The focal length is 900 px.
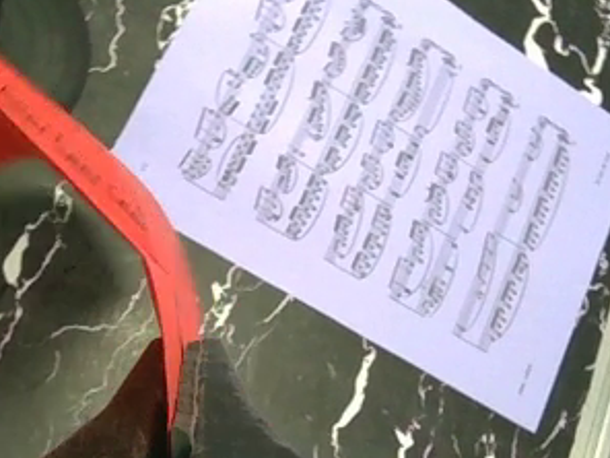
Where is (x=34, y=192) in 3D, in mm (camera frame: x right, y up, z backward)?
(-138, 18, -443)

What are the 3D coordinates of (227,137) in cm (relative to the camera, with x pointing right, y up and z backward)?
(-4.4, 5.0, -48.9)

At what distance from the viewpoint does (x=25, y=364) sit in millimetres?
430

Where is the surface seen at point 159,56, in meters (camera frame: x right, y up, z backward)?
(-0.080, 0.093, -0.480)

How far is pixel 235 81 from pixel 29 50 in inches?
4.51

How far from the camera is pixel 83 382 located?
0.44 meters

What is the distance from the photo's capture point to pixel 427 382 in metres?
0.52

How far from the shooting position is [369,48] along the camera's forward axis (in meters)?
0.53

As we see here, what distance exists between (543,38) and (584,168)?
0.284 feet

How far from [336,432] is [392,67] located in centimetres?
21.5

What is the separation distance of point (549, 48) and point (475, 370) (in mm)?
212

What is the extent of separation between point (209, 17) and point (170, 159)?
8.5 centimetres

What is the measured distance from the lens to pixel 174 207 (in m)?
0.47

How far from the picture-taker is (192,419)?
0.10 m

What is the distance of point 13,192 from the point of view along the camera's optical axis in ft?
1.44

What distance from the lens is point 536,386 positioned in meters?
0.55

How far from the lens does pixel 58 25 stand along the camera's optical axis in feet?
1.47
